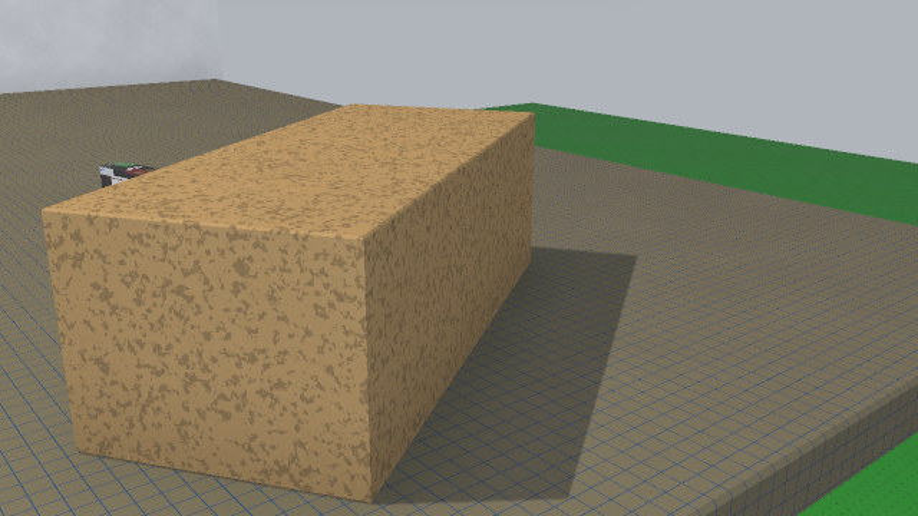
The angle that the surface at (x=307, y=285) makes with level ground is 90 degrees.
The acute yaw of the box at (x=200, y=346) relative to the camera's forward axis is 16 degrees.
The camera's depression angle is 18 degrees.
